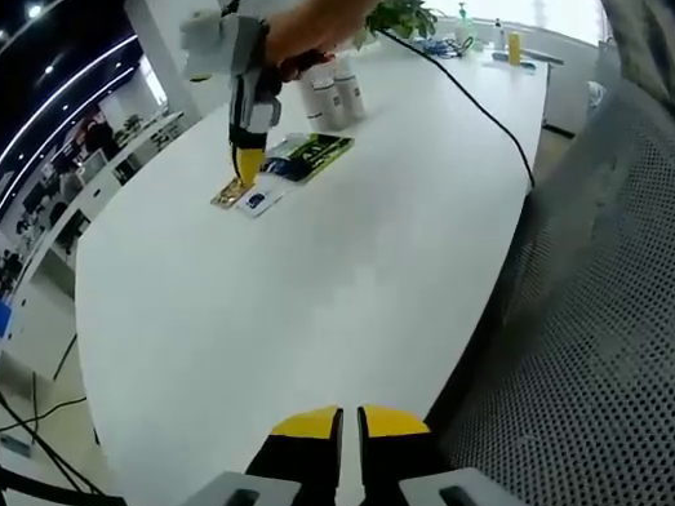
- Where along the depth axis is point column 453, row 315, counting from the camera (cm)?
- Looks like 17.9 centimetres.
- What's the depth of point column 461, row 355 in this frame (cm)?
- That's 15.9 centimetres.
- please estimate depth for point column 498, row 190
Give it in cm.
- About 24.9 centimetres from the camera.
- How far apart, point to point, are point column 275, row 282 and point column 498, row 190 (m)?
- ~0.246 metres
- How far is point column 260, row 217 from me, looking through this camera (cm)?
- That's 32.0 centimetres.
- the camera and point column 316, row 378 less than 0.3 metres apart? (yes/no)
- Yes.
